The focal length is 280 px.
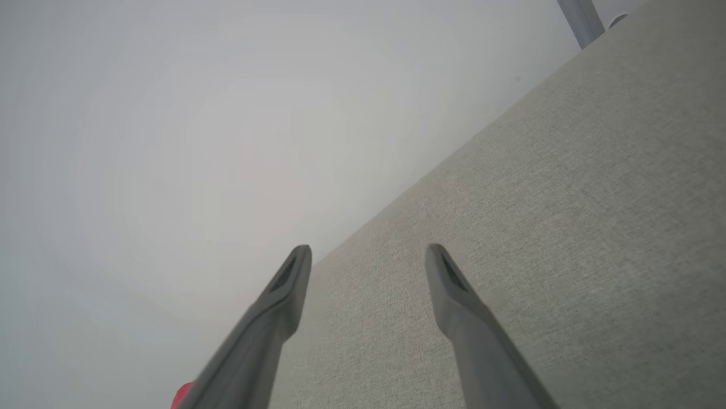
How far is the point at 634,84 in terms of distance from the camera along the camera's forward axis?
0.224 metres

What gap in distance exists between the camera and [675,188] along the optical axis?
0.514 feet

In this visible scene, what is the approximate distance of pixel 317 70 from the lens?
1.595 ft

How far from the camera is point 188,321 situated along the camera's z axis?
846mm

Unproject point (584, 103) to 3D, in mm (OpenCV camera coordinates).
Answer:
(208, -94, 253)

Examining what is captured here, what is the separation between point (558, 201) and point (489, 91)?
0.360 m

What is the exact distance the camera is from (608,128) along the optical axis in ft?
0.711

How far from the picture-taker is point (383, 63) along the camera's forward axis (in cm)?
48.0

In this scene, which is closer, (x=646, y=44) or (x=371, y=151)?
(x=646, y=44)

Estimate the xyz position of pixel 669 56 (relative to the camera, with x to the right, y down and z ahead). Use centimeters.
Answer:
(25.4, -12.2, 21.4)

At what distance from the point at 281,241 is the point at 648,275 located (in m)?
0.646

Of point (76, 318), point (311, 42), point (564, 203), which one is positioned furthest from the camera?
point (76, 318)

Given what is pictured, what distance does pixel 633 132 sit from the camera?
7.81 inches

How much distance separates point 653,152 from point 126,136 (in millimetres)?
749

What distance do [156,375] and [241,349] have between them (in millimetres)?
1255

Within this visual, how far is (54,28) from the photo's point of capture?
0.418 m

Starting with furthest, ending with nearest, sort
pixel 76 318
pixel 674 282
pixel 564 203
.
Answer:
1. pixel 76 318
2. pixel 564 203
3. pixel 674 282

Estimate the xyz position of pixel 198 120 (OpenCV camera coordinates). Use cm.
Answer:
(-30.7, -15.9, 52.5)

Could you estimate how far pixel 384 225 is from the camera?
0.384m

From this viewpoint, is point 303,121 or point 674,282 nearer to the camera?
point 674,282

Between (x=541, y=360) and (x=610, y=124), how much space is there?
0.625 feet

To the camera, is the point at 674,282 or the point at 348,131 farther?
the point at 348,131

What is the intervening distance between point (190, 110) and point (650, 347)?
0.647m
